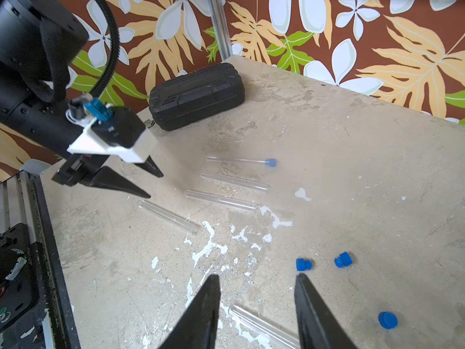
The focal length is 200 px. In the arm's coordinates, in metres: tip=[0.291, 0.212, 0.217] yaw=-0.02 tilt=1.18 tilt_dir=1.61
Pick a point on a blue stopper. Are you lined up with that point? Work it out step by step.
Blue stopper: at (387, 318)
Where the gripper would land if it went straight down: (279, 329)
Gap right in the picture ≈ 0.127 m
Gap up in the picture ≈ 0.009 m
Picture right, in the arm's axes = (cos(yaw), sin(yaw)) = (cos(-0.02), sin(-0.02)) = (1.000, -0.020)
Picture up, in the arm's axes = (-sin(yaw), cos(yaw)) = (0.020, 1.000)
Move = gap right * picture right + gap up * picture up = 0.127 * (1.000, -0.020) + 0.009 * (0.020, 1.000) = (0.127, 0.006) m
Target = tip + move = (0.291, 0.212) + (0.127, 0.006) = (0.418, 0.218) m
Distance to move = sqrt(0.127^2 + 0.006^2) = 0.127 m
Lined up (within 0.02 m)? 0.127 >= 0.02, so no
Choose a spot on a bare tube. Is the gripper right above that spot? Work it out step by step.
Bare tube: at (232, 202)
Where the gripper would land if it went straight down: (279, 329)
Gap right in the picture ≈ -0.074 m
Gap up in the picture ≈ 0.175 m
Picture right, in the arm's axes = (cos(yaw), sin(yaw)) = (cos(-0.02), sin(-0.02)) = (1.000, -0.020)
Picture up, in the arm's axes = (-sin(yaw), cos(yaw)) = (0.020, 1.000)
Move = gap right * picture right + gap up * picture up = -0.074 * (1.000, -0.020) + 0.175 * (0.020, 1.000) = (-0.070, 0.176) m
Target = tip + move = (0.291, 0.212) + (-0.070, 0.176) = (0.221, 0.388) m
Distance to move = sqrt((-0.070)^2 + 0.176^2) = 0.189 m
Lined up (within 0.02 m)? 0.189 >= 0.02, so no
